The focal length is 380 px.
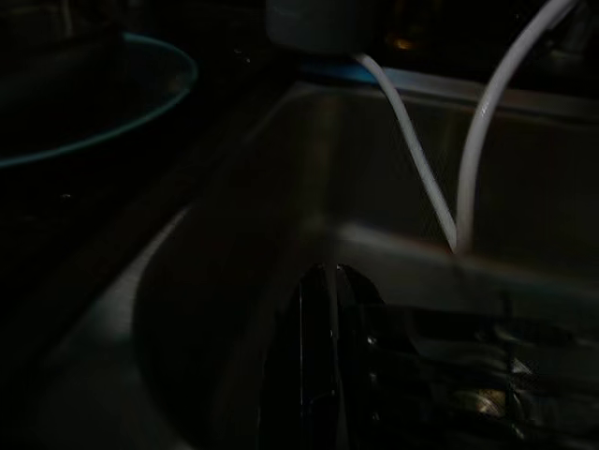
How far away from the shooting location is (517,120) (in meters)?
0.36

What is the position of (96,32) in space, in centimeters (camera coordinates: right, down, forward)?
(-9.9, -9.1, 18.6)

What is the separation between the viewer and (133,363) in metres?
0.15

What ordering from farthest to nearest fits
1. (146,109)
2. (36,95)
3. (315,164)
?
(315,164) > (146,109) > (36,95)

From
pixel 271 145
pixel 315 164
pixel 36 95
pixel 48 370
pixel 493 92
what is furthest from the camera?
pixel 315 164

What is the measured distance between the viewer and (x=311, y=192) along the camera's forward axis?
0.42m

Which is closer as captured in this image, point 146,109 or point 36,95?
point 36,95

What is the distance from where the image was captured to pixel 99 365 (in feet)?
0.47

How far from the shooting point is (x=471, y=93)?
0.37 metres

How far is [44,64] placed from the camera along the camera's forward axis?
16.7 centimetres

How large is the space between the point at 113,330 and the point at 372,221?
35.4cm

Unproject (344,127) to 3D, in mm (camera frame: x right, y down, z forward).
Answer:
(48, -94, 390)

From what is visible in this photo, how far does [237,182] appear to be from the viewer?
0.916 ft

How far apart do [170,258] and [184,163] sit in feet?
0.19

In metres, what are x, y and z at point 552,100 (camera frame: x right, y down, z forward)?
(0.245, -0.112, 0.361)

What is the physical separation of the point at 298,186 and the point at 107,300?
262mm

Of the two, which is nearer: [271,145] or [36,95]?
[36,95]

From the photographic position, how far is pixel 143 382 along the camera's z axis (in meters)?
0.14

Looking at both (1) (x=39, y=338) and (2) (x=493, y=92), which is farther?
(2) (x=493, y=92)

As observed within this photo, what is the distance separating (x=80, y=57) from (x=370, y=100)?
10.75 inches

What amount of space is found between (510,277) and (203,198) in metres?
0.39

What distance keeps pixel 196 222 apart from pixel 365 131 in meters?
0.23

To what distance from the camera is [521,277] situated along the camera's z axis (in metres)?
0.45
